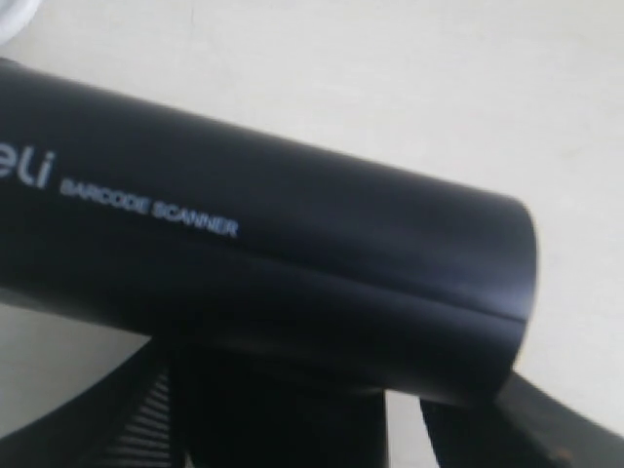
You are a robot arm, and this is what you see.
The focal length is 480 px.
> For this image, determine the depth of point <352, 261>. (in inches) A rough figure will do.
3
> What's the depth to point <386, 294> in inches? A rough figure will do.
3
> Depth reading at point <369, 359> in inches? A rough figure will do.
3
